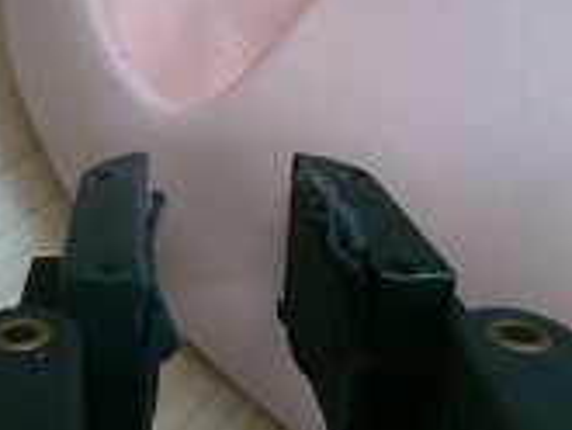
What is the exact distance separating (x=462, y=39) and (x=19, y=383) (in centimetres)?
8.6

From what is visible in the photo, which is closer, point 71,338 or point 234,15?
point 71,338

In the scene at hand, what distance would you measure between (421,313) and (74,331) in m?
0.03

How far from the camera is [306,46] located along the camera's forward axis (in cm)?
12.0

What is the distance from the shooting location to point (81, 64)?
125 millimetres

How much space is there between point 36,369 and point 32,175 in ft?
0.28

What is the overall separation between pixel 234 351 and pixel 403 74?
0.176ft

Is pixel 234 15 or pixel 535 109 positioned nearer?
pixel 535 109

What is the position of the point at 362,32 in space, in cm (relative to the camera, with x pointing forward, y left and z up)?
(12.1, -1.1, 2.8)

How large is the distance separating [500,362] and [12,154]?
10.4 cm

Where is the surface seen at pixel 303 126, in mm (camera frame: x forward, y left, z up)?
(118, -2, 14)

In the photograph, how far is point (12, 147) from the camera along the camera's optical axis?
14.3cm

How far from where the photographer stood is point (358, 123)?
4.63 inches

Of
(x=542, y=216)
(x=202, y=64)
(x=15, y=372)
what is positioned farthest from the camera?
(x=202, y=64)

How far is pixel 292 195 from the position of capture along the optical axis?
10.6 cm

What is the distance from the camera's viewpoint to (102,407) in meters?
0.07

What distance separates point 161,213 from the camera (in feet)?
0.41

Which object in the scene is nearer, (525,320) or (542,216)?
(525,320)

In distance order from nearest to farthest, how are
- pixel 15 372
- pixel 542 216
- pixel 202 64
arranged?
pixel 15 372 < pixel 542 216 < pixel 202 64

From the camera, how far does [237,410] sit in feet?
0.48

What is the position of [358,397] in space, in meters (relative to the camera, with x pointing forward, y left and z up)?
(0.081, -0.007, -0.019)

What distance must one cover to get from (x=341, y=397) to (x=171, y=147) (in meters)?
0.06

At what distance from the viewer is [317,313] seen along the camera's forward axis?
0.299ft
